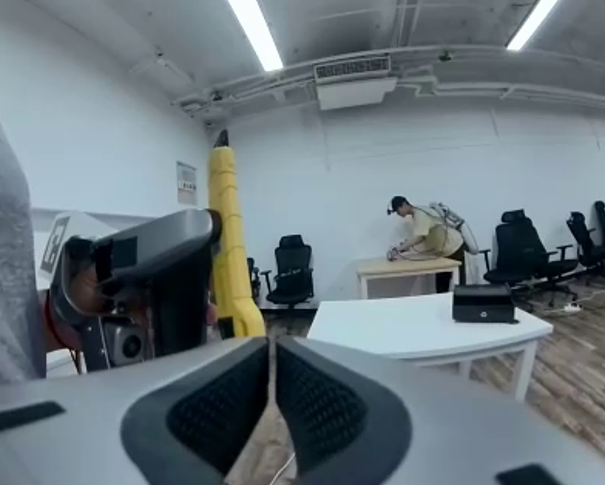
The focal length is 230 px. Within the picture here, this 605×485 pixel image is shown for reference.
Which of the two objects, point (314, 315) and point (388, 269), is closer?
point (388, 269)

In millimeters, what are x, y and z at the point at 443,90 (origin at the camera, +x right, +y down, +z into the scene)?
(1817, -1820, 2384)

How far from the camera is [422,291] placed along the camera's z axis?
3.014 m

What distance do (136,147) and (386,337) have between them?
2507 mm

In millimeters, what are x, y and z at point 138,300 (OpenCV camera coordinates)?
(-122, 46, 148)

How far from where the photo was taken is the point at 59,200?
3.599 ft

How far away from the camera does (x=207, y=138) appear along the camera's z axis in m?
3.141

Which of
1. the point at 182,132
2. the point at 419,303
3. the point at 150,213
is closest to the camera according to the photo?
the point at 419,303

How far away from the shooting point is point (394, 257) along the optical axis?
8.899ft

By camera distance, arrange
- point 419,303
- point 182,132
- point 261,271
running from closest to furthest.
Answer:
point 419,303
point 182,132
point 261,271

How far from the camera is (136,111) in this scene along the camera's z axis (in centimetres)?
176.8

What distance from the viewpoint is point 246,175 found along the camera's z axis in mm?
3226

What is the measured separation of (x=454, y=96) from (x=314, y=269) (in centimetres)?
322.5

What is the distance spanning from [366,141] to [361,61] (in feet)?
3.601

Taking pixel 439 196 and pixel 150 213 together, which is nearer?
pixel 150 213

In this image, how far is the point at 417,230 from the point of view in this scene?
250.5 centimetres

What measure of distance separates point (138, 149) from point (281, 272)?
2.231 m

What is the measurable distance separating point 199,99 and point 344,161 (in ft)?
6.915

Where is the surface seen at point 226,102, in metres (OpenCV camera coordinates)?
(-0.961, -1.826, 2.614)

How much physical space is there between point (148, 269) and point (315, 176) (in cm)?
313.9

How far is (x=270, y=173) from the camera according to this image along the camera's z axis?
3.183 m

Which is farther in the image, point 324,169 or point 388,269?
point 324,169

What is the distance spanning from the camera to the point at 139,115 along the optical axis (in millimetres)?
1816
